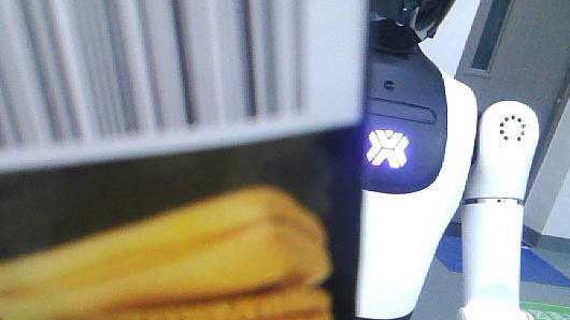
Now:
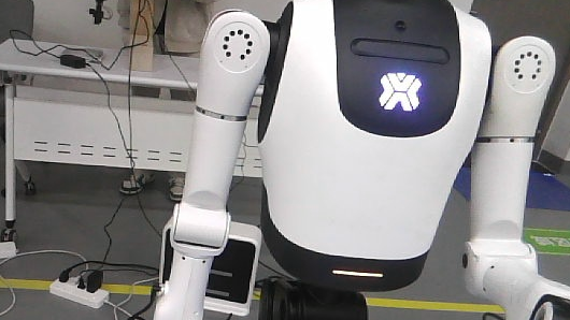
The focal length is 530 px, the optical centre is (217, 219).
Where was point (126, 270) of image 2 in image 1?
hidden
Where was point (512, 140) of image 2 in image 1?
[500, 200]
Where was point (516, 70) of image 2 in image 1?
[501, 132]
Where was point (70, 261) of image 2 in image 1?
hidden
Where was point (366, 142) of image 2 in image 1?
hidden
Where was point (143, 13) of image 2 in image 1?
hidden
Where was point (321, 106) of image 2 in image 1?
hidden
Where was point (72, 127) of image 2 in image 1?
hidden
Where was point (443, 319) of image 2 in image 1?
out of view
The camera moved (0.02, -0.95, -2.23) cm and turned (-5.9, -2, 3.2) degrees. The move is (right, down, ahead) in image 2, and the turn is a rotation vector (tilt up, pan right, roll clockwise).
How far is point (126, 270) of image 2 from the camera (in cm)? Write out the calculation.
Same point in image 1: hidden, so can't triangulate
Depth by eye ≈ 222.2 cm
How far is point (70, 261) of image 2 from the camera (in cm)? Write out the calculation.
Same point in image 1: hidden, so can't triangulate
Depth by eye ≈ 221.7 cm
